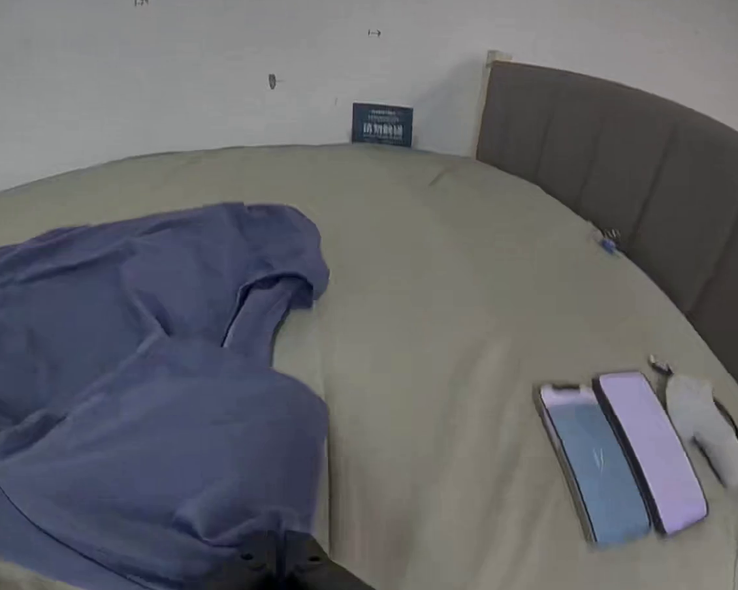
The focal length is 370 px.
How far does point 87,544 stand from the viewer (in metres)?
0.109

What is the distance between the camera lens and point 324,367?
273 mm

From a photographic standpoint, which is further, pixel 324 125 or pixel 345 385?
pixel 324 125

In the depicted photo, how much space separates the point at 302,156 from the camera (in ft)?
2.673

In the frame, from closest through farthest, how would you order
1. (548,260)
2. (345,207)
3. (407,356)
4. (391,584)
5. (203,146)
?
(391,584) → (407,356) → (548,260) → (345,207) → (203,146)

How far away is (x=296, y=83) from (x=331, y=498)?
104.1cm

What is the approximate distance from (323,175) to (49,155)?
2.921ft

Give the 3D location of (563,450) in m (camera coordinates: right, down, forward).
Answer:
(0.155, 0.107, 0.247)

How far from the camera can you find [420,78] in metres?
0.996

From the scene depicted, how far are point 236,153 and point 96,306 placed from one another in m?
0.709

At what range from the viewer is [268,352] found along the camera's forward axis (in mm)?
271

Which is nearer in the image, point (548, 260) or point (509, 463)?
point (509, 463)

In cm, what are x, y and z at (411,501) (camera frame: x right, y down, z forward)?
(3.0, 12.0, 19.8)

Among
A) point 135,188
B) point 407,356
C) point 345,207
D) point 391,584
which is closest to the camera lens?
point 391,584

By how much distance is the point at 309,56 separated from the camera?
2.956 ft

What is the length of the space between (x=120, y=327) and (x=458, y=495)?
10.49 inches

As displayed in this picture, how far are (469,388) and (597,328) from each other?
0.203 meters

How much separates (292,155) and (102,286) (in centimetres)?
65.1

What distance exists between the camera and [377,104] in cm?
101.6

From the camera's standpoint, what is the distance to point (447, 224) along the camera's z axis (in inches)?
20.79

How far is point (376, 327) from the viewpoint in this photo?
322mm

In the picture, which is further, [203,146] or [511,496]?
[203,146]

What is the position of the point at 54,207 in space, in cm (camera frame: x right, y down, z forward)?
(-57.9, -20.7, 53.1)
